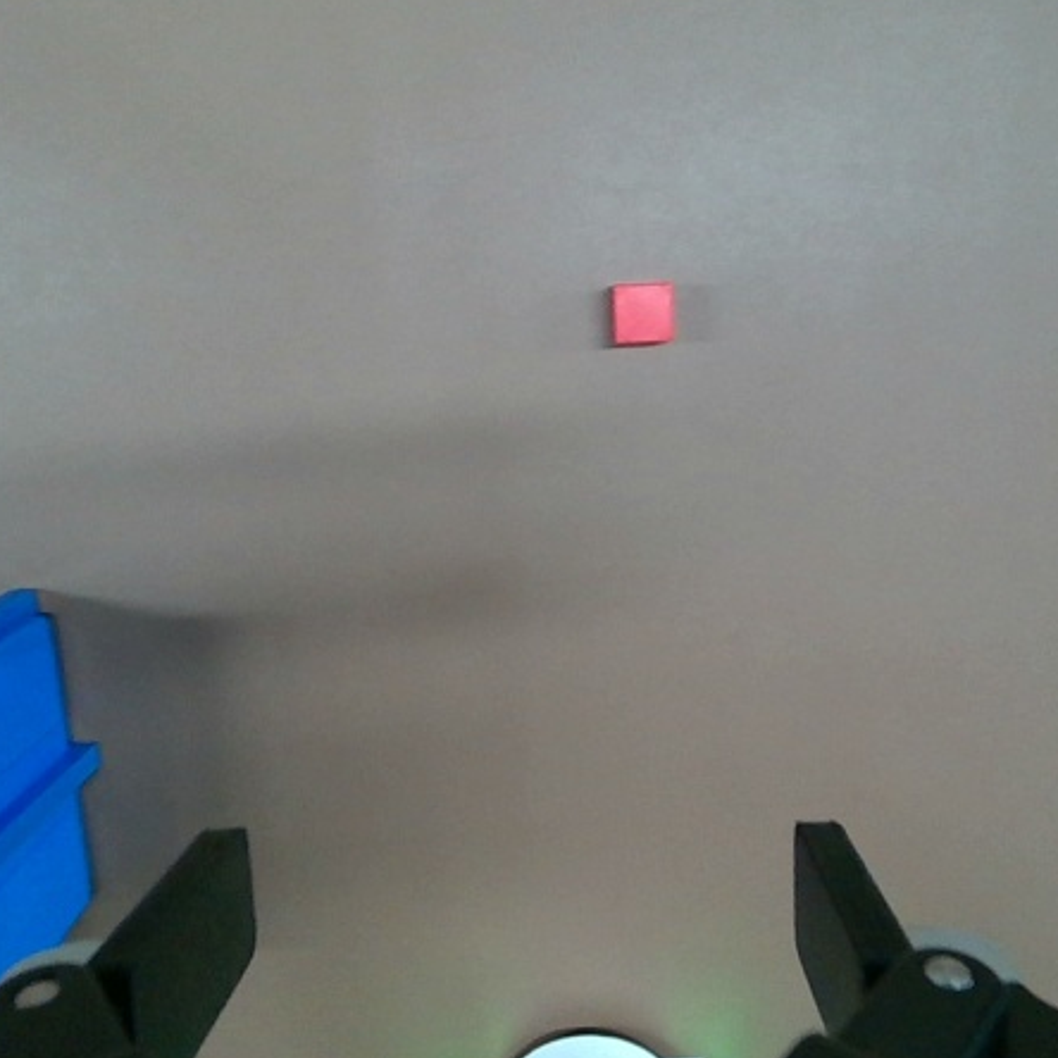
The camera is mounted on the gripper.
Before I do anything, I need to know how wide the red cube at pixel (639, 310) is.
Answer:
3.8 cm
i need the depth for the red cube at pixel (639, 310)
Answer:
55.2 cm
